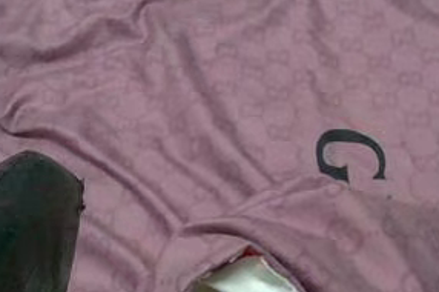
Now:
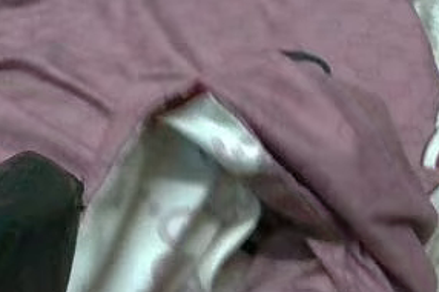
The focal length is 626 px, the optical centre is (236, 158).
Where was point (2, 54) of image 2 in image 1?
[32, 122]
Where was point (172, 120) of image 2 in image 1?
[218, 285]
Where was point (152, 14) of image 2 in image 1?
[193, 80]
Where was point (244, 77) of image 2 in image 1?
[298, 211]
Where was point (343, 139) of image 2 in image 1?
out of view
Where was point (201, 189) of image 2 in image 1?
out of view
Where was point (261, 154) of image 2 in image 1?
out of view
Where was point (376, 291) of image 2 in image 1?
out of view
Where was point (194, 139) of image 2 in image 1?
out of view
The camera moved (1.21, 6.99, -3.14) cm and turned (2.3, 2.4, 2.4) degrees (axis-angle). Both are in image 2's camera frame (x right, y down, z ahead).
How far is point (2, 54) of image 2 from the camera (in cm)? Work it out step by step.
In image 1: (32, 122)
Lens distortion: small
Without the rotation = (32, 122) rotated by (-2.3, -2.4, -2.4) degrees = (2, 156)
Parallax in y = 156 − 54 = 102 px
Pixels from centre = 156 − 158 = -2 px
Depth = (focal length × move down − pixels from centre × move ahead) / parallax = (626 × 6.99 − (-2) × (-3.14)) / 102 = (4375.74 − 6.28) / 102 = 4369.46 / 102 = 42.8 cm
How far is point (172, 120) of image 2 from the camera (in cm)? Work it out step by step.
In image 1: (218, 285)
Lens distortion: small
Without the rotation = (218, 285) rotated by (-2.3, -2.4, -2.4) degrees = (197, 313)
Parallax in y = 313 − 120 = 193 px
Pixels from centre = 313 − 158 = 155 px
Depth = (focal length × move down − pixels from centre × move ahead) / parallax = (626 × 6.99 − 155 × (-3.14)) / 193 = (4375.74 − (-486.7)) / 193 = 4862.44 / 193 = 25.2 cm
